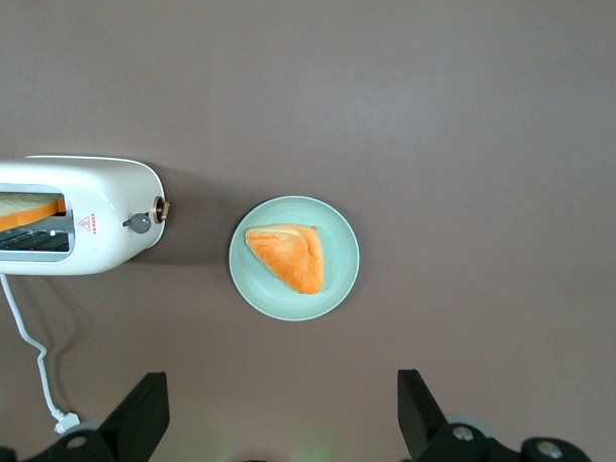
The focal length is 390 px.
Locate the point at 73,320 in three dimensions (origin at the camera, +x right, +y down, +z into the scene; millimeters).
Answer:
(-385, 148, 635)

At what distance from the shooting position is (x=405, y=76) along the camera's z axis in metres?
0.558

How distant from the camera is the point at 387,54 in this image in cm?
55.1

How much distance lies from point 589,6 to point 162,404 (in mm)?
710

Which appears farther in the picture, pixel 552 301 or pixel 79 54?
pixel 552 301

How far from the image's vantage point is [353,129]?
1.881ft

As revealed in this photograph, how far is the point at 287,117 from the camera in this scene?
56.9cm

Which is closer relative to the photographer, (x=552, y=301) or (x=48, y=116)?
(x=48, y=116)

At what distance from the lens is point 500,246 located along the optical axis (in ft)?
2.015

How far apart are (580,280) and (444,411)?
319 millimetres

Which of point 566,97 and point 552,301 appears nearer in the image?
point 566,97

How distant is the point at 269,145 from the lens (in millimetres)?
578

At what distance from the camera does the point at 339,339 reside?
2.121ft

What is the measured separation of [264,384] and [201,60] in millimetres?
524

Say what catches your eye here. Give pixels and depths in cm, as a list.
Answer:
- cream-white toaster (95, 249): 44.3 cm
- plate (337, 283): 61.1 cm

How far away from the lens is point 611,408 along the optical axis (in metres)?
0.683

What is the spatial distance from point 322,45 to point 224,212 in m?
0.281

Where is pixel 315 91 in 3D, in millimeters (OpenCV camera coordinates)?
(10, -201, 561)
